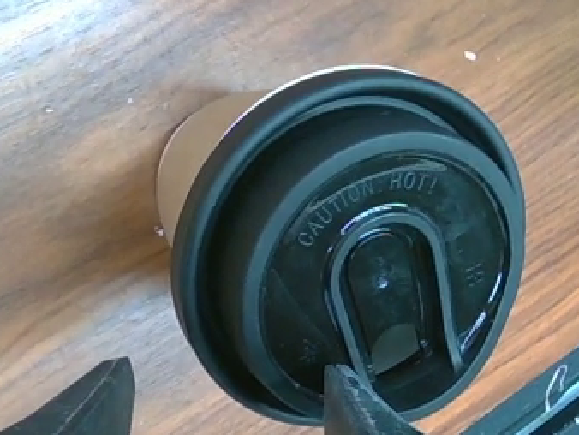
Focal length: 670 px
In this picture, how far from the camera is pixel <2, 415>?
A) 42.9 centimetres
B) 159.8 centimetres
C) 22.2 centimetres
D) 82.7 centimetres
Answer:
C
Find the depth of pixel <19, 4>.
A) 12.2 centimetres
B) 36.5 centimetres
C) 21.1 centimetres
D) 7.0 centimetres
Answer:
C
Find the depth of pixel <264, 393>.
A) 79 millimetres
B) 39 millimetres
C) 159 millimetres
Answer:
C
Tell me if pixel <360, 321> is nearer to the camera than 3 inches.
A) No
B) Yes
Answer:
A
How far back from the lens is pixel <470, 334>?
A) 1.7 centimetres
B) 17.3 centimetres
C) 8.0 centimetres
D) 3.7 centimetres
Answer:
B
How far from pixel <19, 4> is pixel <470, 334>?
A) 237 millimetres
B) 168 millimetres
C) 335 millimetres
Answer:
B
